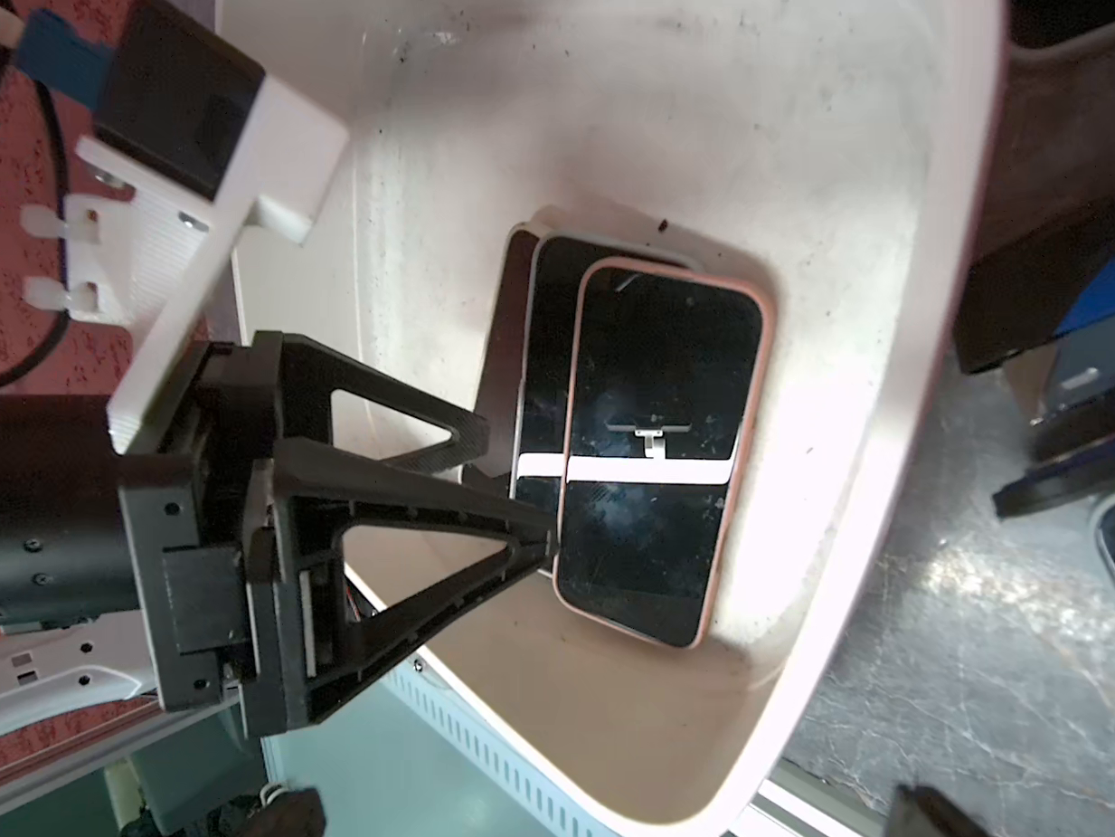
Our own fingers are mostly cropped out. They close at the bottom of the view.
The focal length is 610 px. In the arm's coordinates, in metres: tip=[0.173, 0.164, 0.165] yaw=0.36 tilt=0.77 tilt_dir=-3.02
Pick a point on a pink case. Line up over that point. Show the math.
Pink case: at (659, 437)
Going straight down, the gripper lands at: (812, 636)
Gap right in the picture: about -0.092 m
Gap up in the picture: about 0.022 m
Picture right, in the arm's axes = (cos(yaw), sin(yaw)) = (cos(0.36), sin(0.36)) = (0.936, 0.352)
Picture up, in the arm's axes = (-sin(yaw), cos(yaw)) = (-0.352, 0.936)
Move = gap right * picture right + gap up * picture up = -0.092 * (0.936, 0.352) + 0.022 * (-0.352, 0.936) = (-0.094, -0.012) m
Target = tip + move = (0.173, 0.164) + (-0.094, -0.012) = (0.079, 0.152) m
Length of the move = sqrt((-0.094)^2 + (-0.012)^2) = 0.095 m
Lined up before the move (within 0.02 m)? 0.095 >= 0.02, so no
